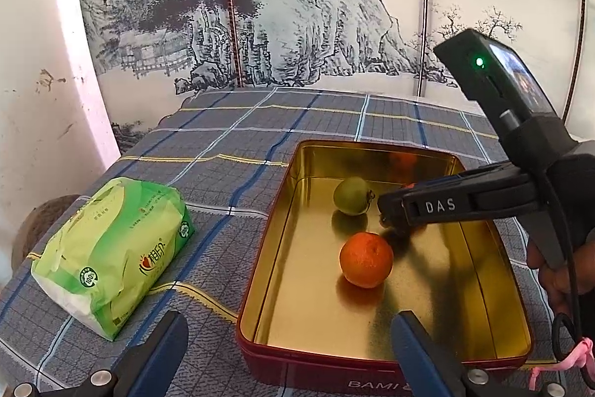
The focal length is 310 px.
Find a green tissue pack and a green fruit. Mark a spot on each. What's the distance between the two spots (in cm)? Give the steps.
Green tissue pack: at (115, 252), depth ≈ 19.8 cm
Green fruit: at (352, 195), depth ≈ 27.1 cm
Offset in the image plane ≈ 19.2 cm
Depth offset = 27.1 − 19.8 = 7.3 cm
Total distance = √(offset in the image plane² + depth offset²) = √(19.2² + 7.3²) = 20.5 cm
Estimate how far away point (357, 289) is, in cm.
22.8
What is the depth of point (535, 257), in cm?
14.0
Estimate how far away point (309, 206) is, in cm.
30.6
